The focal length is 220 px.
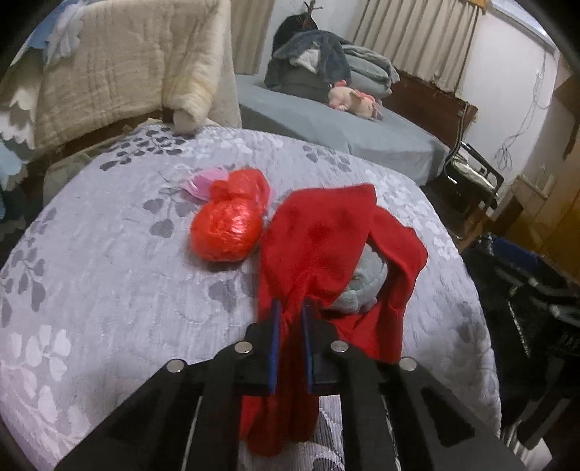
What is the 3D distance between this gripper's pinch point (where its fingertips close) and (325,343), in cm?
5.0

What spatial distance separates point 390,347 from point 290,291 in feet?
0.27

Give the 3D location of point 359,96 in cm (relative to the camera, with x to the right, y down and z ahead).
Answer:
(37.7, -81.3, 95.1)

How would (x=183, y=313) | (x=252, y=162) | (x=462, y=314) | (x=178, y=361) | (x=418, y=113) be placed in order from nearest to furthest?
(x=178, y=361) < (x=183, y=313) < (x=462, y=314) < (x=252, y=162) < (x=418, y=113)

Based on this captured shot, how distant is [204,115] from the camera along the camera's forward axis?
11.46 inches

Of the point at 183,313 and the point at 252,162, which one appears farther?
the point at 252,162

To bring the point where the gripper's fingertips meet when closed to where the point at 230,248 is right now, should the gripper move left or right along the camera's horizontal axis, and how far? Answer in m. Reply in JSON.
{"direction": "left", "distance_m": 0.040}

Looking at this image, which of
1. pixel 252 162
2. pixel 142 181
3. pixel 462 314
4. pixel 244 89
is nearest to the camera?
pixel 462 314

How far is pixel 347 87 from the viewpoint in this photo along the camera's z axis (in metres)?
0.97

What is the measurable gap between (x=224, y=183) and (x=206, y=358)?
0.13 meters

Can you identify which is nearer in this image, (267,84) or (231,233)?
(231,233)

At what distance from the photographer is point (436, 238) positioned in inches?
10.37

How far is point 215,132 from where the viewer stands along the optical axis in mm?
328

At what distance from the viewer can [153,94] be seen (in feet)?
0.95

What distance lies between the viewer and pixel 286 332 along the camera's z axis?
0.11 meters

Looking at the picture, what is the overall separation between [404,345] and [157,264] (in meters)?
0.21

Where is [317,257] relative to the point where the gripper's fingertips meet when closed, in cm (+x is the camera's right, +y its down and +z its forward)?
(1.7, -2.8, 0.8)

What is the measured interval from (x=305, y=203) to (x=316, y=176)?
0.507 feet

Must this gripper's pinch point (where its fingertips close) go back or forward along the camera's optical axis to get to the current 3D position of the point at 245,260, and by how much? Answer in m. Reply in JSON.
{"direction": "forward", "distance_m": 0.044}

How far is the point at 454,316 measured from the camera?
0.18m

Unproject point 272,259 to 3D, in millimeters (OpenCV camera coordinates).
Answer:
(-11, 8, 143)

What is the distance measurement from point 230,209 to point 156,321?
0.310 ft

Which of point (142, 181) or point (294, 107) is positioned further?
point (294, 107)

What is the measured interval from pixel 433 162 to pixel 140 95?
1.80m

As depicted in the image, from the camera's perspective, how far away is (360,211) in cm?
14.5

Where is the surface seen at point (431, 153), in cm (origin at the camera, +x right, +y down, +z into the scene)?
(98.7, -65.4, 121.9)

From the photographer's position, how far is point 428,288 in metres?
0.20
